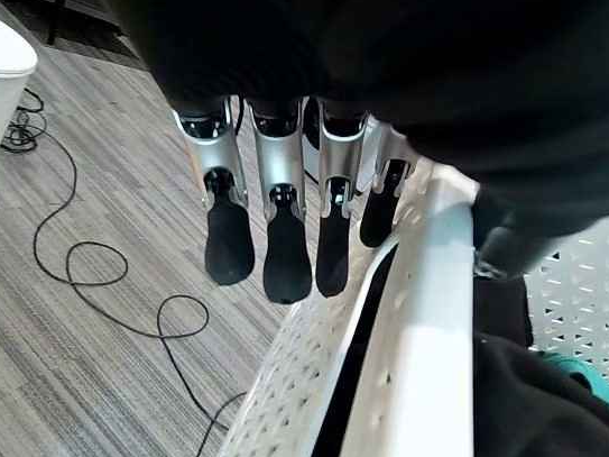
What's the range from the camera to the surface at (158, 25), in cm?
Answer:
roughly 6 cm
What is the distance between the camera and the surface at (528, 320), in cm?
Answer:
roughly 21 cm
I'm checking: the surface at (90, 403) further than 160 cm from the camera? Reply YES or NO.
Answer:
NO
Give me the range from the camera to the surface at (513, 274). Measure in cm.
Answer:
roughly 10 cm
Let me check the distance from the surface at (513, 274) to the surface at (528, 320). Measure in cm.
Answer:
roughly 15 cm
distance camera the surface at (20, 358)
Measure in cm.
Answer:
roughly 67 cm
